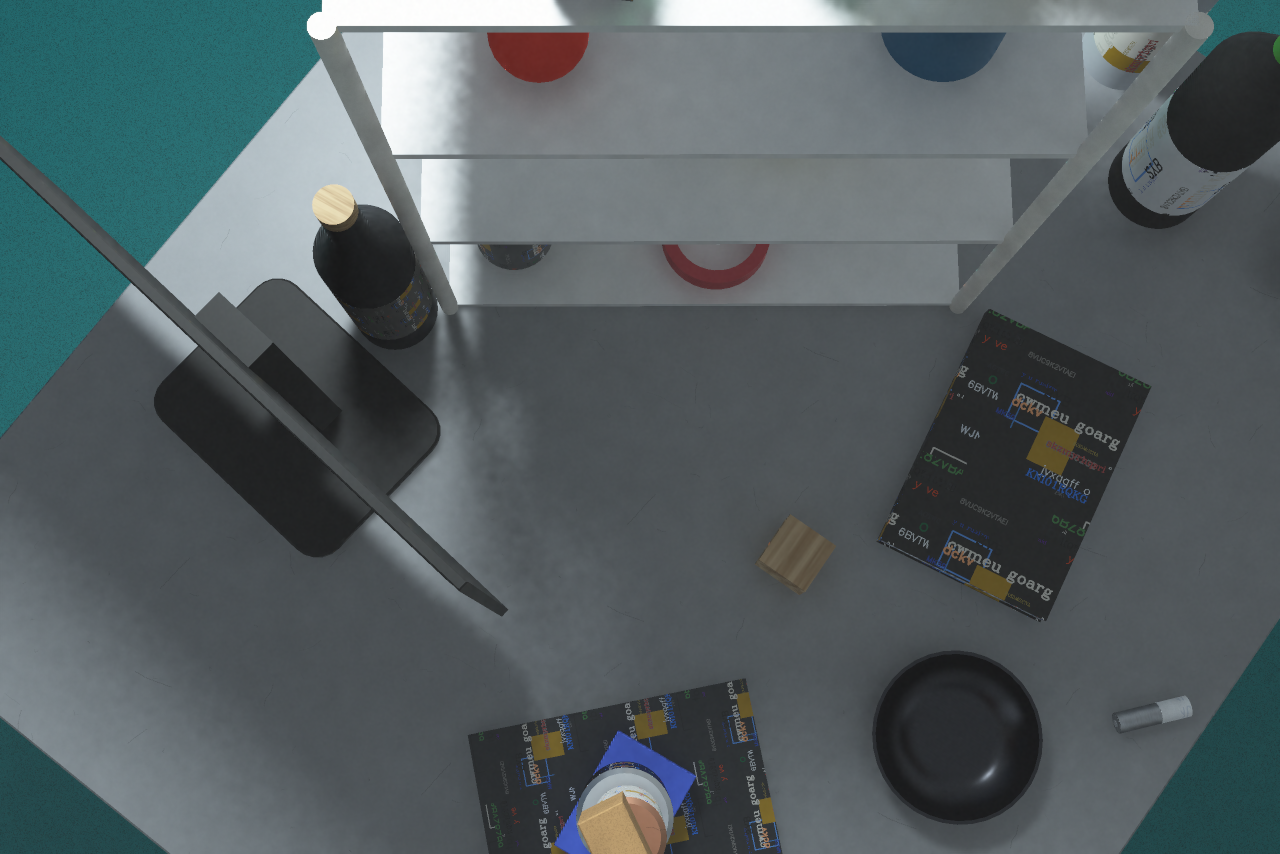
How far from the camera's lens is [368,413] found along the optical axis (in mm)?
1352

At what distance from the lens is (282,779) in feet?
4.287

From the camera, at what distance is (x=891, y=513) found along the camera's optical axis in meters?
1.337

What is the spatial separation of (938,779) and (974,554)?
0.197 metres

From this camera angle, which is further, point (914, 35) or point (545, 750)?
point (545, 750)

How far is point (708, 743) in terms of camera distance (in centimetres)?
130.3

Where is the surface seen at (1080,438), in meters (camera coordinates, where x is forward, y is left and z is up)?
(1.344, -0.390, -0.010)

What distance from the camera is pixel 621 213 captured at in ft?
3.887

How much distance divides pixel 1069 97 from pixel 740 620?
54.7 centimetres

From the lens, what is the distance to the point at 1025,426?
1.345m

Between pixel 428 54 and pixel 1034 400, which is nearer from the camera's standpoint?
pixel 428 54

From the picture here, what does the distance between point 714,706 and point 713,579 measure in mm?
111

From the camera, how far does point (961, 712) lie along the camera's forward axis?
1318 mm

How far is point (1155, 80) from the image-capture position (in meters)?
0.856

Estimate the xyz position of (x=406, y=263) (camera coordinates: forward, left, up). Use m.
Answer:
(1.194, 0.184, 0.129)

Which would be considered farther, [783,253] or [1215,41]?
[1215,41]

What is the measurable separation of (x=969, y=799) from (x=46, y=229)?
5.190 ft

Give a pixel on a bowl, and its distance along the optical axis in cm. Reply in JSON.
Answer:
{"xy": [957, 737], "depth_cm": 131.4}

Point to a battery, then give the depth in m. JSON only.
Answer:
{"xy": [1152, 714], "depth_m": 1.305}
